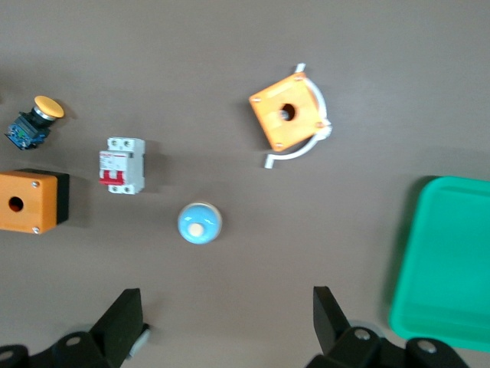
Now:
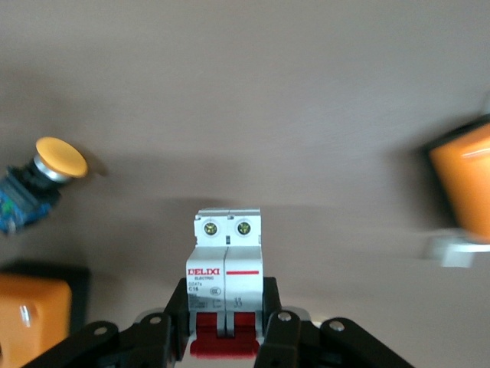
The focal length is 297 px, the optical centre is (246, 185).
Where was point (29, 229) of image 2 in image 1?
[33, 150]
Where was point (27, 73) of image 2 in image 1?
[27, 59]
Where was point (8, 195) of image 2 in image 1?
[21, 128]
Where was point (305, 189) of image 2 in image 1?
[188, 126]
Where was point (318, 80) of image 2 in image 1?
[192, 62]
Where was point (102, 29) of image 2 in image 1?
[69, 33]
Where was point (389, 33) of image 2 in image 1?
[232, 34]
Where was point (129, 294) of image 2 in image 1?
[92, 188]
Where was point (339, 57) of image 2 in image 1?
[204, 49]
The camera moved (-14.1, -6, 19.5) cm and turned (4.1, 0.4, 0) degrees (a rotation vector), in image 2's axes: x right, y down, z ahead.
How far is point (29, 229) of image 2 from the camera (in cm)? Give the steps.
Same point in image 1: (33, 150)
Lens distortion: small
Corrected for the turn = (33, 150) rotated by (-4.1, -0.4, 0) degrees = (31, 171)
Shift in y = 171 - 229 = -58 px
Pixels from centre = 171 - 185 = -14 px
Depth = (focal length × move down - pixels from centre × move ahead) / shift = (297 × (-6) - (-14) × 19.5) / (-58) = (-1782 - (-273)) / (-58) = -1509 / (-58) = 26.0 cm
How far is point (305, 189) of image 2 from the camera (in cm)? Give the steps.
Same point in image 1: (188, 126)
Lens distortion: small
Corrected for the turn = (188, 126) rotated by (-4.1, -0.4, 0) degrees = (187, 148)
Shift in x = 187 - 305 = -118 px
Pixels from centre = 187 - 246 = -59 px
Depth = (focal length × move right - pixels from centre × move ahead) / shift = (297 × (-14.1) - (-59) × 19.5) / (-118) = (-4187.7 - (-1150.5)) / (-118) = -3037.2 / (-118) = 25.7 cm
